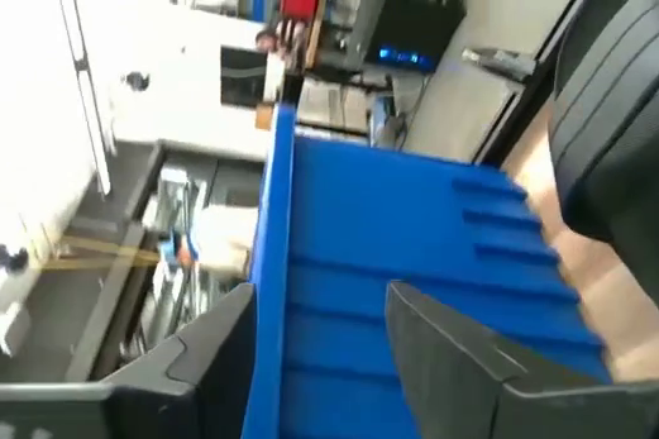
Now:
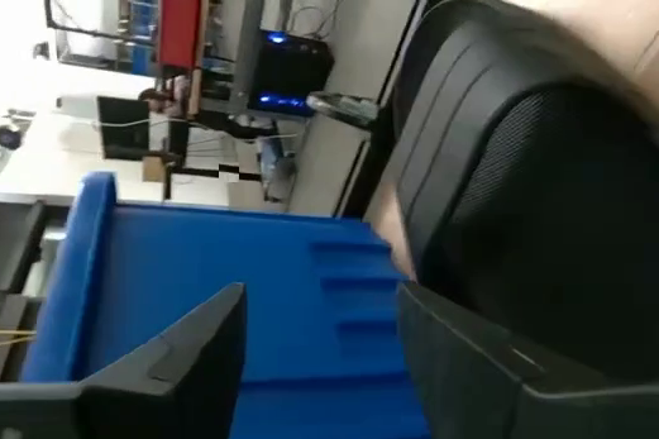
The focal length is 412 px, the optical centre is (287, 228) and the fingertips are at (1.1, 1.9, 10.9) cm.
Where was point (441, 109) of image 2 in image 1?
[615, 60]
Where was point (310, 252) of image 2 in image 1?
[454, 190]
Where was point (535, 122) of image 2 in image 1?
out of view
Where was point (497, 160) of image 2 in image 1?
out of view
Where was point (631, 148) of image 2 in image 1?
out of view
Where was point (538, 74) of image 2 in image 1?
out of view
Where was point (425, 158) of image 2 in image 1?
[590, 105]
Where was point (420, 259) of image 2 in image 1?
[565, 201]
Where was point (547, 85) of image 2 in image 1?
out of view
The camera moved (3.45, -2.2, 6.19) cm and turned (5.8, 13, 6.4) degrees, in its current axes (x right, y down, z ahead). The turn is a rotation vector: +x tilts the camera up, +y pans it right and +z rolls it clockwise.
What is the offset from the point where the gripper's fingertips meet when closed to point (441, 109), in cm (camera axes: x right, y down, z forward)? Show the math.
Same point in image 1: (615, 60)
Lens distortion: small, but the point shifts too little to triangulate reliably
Depth: about 15.5 cm
Right of the camera = (x - centre x) * depth / focal length = (441 - 287) * 15.5 / 412 = 5.8 cm
Down from the camera = (y - centre y) * depth / focal length = (109 - 228) * 15.5 / 412 = -4.5 cm
Offset = (right, down, depth) - fingertips = (5.8, -4.5, 15.5) - (1.1, 1.9, 10.9) = (4.7, -6.4, 4.6) cm
Between the fingers? no
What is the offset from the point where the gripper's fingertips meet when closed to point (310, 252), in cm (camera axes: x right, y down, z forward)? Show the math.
Same point in image 1: (454, 190)
Lens distortion: small
Corrected for the turn = (454, 190) rotated by (-5.8, -13, -6.4) degrees = (350, 221)
Shift in x = 350 - 310 = 40 px
Pixels from centre = 350 - 287 = 63 px
Depth = (focal length * move right - pixels from centre * move ahead) / shift = (412 * 3.45 - 63 * 6.19) / 40 = (1421.4 - 389.97) / 40 = 1031.43 / 40 = 25.8 cm
Right of the camera = (x - centre x) * depth / focal length = (310 - 287) * 25.8 / 412 = 1.4 cm
Down from the camera = (y - centre y) * depth / focal length = (252 - 228) * 25.8 / 412 = 1.5 cm
Offset = (right, down, depth) - fingertips = (1.4, 1.5, 25.8) - (1.1, 1.9, 10.9) = (0.3, -0.4, 14.9) cm
Between the fingers? no
